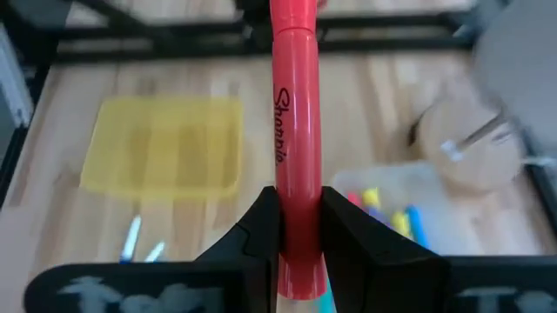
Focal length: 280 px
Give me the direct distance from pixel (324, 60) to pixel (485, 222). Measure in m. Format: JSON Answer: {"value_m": 0.335}
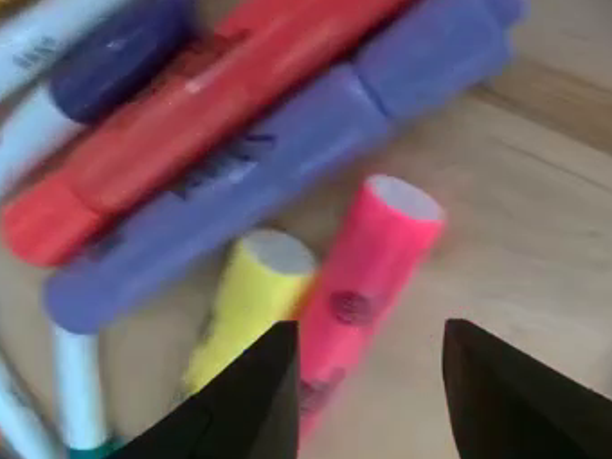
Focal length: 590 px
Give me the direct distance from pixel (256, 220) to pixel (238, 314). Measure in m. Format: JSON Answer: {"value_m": 0.022}
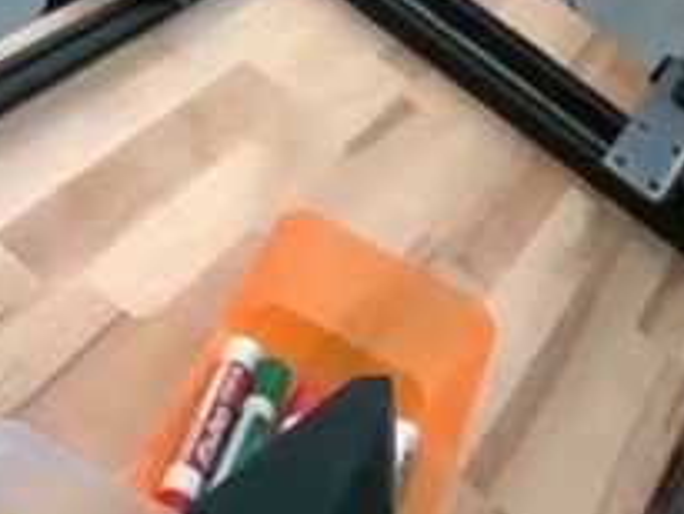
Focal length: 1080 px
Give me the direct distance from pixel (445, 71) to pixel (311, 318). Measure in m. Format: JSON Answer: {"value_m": 0.262}
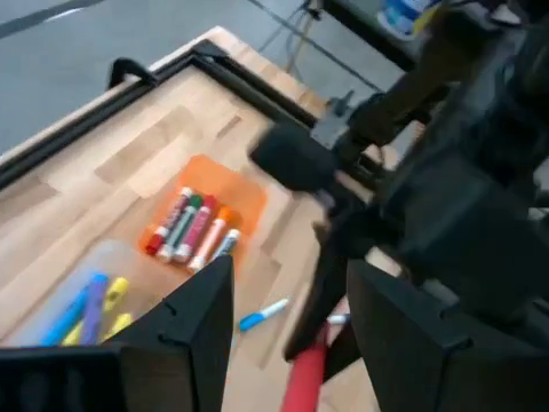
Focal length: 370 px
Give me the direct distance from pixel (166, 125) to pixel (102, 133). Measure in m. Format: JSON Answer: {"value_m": 0.108}
